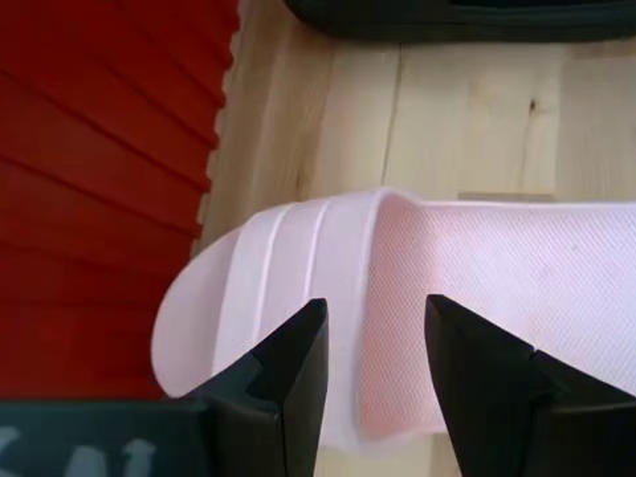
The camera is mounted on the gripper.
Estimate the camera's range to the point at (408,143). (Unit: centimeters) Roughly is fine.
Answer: Approximately 25 cm.
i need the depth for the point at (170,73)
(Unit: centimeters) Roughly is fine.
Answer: Approximately 25 cm.
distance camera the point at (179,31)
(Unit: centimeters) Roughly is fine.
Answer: Approximately 26 cm.
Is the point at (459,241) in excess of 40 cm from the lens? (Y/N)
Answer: N.
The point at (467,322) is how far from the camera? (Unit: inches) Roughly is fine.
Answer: Approximately 3 in.
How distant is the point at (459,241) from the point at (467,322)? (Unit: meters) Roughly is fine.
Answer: Approximately 0.09 m.
